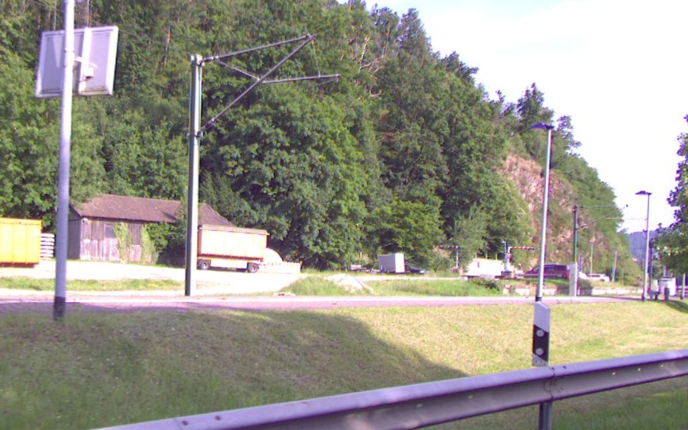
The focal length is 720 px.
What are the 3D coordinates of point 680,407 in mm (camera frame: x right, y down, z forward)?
(3597, 2036, 8432)

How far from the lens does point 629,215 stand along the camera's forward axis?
5959 centimetres

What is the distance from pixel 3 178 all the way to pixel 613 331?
52.6 metres

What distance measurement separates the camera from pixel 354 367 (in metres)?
8.93

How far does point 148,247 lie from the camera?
61193 millimetres

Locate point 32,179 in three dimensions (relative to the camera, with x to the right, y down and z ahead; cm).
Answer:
(-2694, -311, 5934)

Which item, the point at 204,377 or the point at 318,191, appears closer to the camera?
the point at 204,377

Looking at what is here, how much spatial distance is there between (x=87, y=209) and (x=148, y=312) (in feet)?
175

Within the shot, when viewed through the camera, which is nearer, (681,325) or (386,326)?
(386,326)

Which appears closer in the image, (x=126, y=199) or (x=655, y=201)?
(x=655, y=201)

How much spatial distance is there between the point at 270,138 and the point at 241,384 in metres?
69.8

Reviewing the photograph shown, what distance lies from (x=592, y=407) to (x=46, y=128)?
5986 cm

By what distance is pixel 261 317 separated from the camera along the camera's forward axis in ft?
30.5

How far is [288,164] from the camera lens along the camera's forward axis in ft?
253

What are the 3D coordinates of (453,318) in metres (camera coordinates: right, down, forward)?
(1.88, 1.77, 13.14)

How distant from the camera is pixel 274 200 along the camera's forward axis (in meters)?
78.1

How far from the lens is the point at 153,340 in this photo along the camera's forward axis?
7093 millimetres

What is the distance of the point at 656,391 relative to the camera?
990 cm

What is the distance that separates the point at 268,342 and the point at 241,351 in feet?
1.85

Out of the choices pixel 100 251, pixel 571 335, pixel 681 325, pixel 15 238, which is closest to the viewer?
pixel 571 335

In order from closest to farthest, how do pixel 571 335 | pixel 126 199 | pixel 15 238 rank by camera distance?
1. pixel 571 335
2. pixel 15 238
3. pixel 126 199

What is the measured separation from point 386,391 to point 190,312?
2483mm

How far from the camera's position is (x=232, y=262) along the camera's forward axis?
60.3m
